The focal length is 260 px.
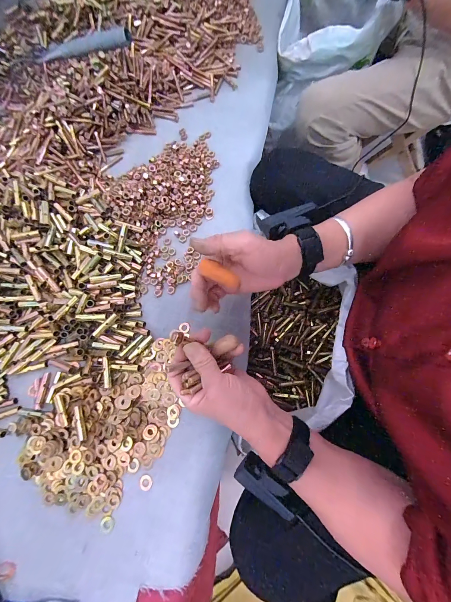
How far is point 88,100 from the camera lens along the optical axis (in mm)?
464

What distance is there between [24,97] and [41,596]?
828 millimetres

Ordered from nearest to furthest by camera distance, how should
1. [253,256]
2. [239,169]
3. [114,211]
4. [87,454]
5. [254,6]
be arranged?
[253,256] < [87,454] < [114,211] < [239,169] < [254,6]

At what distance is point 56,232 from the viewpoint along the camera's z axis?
1.388ft

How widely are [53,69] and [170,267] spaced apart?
0.549m

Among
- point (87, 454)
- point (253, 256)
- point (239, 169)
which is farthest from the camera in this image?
point (239, 169)

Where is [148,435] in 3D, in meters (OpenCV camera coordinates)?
(-0.098, 0.171, 0.330)

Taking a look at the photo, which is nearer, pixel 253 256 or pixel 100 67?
pixel 253 256

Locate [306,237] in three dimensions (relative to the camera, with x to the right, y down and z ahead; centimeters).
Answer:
(9.8, -7.7, 31.5)

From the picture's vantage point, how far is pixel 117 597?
0.926ft

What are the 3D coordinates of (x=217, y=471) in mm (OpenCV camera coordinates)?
(-10, 214, 325)

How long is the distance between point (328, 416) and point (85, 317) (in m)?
0.370

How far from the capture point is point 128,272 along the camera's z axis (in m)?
0.405

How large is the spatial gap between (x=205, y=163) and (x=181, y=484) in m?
0.496

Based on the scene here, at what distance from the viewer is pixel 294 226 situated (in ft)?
1.069

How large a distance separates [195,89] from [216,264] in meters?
0.459

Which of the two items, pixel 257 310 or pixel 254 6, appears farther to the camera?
pixel 254 6

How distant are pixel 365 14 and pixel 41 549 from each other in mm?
1215

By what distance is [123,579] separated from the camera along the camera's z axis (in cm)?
28.7

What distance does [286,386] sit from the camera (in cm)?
48.8

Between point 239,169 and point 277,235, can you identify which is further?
point 239,169

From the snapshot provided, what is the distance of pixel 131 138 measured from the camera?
1.661 ft

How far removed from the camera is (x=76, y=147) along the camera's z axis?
480mm
